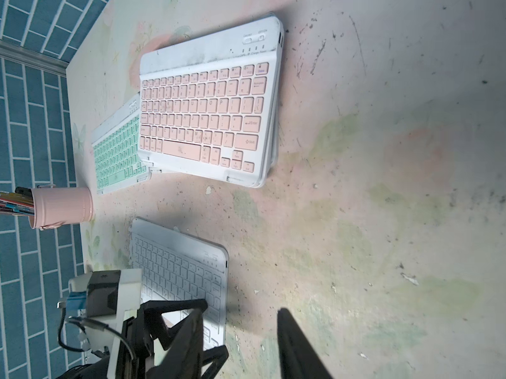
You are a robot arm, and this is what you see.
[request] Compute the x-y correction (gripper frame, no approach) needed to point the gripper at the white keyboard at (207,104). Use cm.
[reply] Left 3.4 centimetres, then up 6.5 centimetres.
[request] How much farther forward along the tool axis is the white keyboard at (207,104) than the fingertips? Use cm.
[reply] Around 21.3 centimetres.
